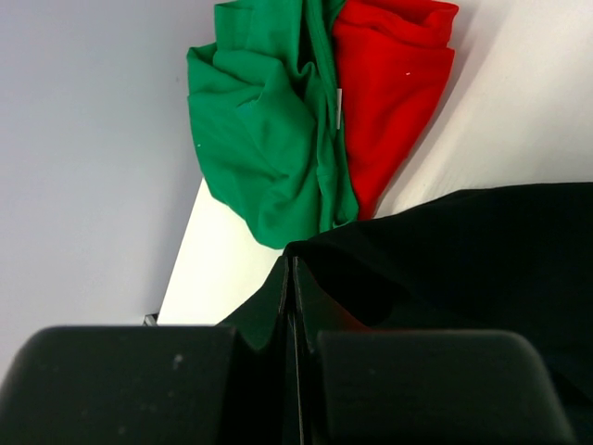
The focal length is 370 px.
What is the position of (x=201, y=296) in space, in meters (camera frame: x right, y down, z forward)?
(-0.130, 0.097, 0.494)

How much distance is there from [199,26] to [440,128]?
29.9cm

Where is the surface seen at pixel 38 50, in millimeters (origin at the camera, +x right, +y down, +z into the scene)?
(-240, -161, 333)

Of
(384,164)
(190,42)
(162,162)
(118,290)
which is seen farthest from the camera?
(118,290)

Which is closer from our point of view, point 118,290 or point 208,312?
point 208,312

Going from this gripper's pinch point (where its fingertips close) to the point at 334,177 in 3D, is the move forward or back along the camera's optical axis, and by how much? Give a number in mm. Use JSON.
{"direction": "forward", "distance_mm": 128}

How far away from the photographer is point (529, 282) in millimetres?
221

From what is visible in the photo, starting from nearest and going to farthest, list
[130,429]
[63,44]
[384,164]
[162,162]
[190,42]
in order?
1. [130,429]
2. [384,164]
3. [63,44]
4. [190,42]
5. [162,162]

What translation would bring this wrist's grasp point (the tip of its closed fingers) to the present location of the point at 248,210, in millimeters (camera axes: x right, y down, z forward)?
(-43, -31, 199)

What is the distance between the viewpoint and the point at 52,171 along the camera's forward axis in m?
0.401

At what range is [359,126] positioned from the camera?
0.266 metres

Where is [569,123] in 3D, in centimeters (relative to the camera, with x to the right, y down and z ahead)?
(15.9, -5.9, 21.0)

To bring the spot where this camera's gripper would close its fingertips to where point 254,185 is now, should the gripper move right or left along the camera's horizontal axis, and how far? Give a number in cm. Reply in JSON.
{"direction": "left", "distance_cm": 3.8}

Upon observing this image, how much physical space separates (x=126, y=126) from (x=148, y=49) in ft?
0.296

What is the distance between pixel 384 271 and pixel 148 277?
466 mm

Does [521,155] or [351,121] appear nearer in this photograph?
[521,155]

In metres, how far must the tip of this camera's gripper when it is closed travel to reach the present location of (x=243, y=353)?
0.108

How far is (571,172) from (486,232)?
0.057 metres

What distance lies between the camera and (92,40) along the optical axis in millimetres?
353

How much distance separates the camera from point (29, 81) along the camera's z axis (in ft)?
1.120

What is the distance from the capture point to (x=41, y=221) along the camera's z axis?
1.391 feet

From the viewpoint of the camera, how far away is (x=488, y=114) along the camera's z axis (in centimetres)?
24.0

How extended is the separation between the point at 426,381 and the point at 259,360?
0.020 meters

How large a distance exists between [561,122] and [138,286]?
57.2 centimetres

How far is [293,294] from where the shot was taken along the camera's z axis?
0.121 meters

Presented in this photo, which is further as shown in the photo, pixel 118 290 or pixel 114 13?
pixel 118 290

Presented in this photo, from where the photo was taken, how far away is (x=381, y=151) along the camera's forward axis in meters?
0.265
